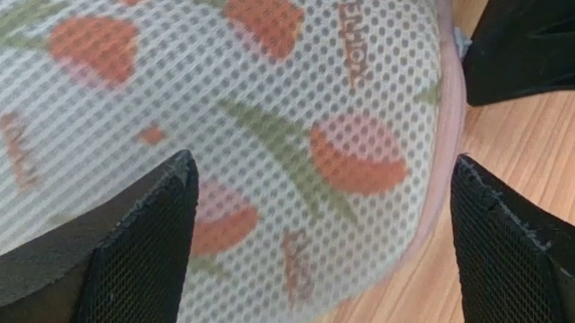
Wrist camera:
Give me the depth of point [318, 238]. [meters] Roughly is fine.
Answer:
Approximately 0.18 m.
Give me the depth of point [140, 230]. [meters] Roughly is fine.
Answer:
Approximately 0.11 m.
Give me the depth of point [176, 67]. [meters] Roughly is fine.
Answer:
Approximately 0.17 m.
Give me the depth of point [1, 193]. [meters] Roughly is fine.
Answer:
Approximately 0.17 m.
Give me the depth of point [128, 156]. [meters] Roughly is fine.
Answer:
Approximately 0.17 m.
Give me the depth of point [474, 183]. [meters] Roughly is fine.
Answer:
Approximately 0.13 m.
